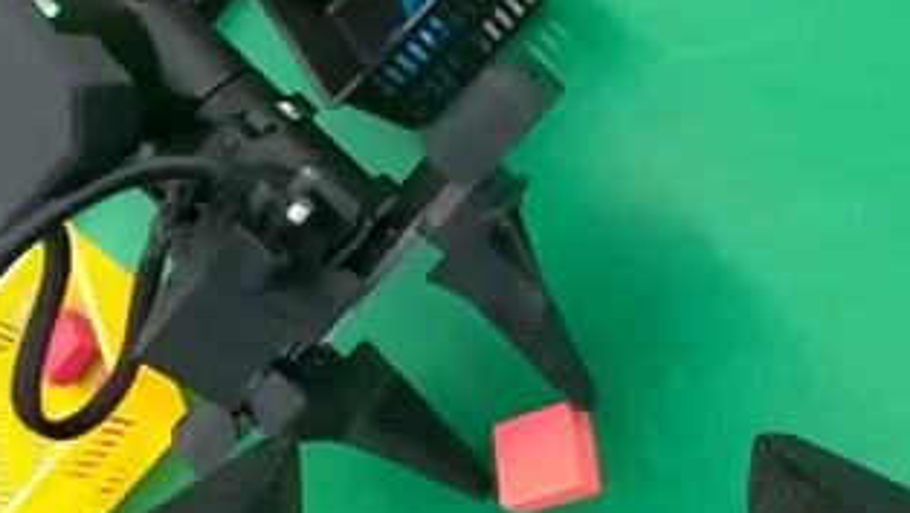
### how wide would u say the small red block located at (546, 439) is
My estimate is 3.2 centimetres.

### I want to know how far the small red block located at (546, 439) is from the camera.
Close to 30.5 centimetres.

